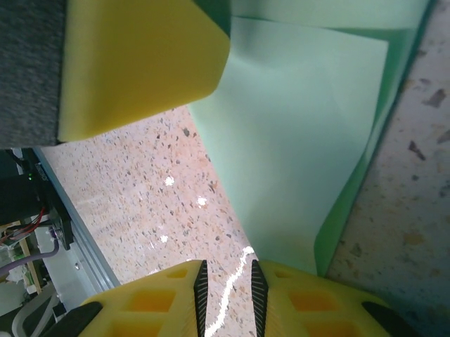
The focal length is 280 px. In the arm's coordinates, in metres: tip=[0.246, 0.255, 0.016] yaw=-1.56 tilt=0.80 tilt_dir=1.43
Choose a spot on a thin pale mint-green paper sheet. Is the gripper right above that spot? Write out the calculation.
Thin pale mint-green paper sheet: at (285, 123)
Going straight down, the gripper lands at: (252, 258)
Offset right in the image ≈ 0.012 m
Offset up in the image ≈ 0.051 m
Image right, in the arm's axes = (cos(yaw), sin(yaw)) = (cos(-1.56), sin(-1.56)) = (0.011, -1.000)
Image up, in the arm's axes = (-sin(yaw), cos(yaw)) = (1.000, 0.011)
Move = offset right × image right + offset up × image up = 0.012 × (0.011, -1.000) + 0.051 × (1.000, 0.011) = (0.051, -0.011) m
Target = tip + move = (0.246, 0.255) + (0.051, -0.011) = (0.297, 0.244) m
Distance to move = √(0.051² + (-0.011)²) = 0.052 m
Lined up (within 0.02 m)? 0.052 ≥ 0.02, so no
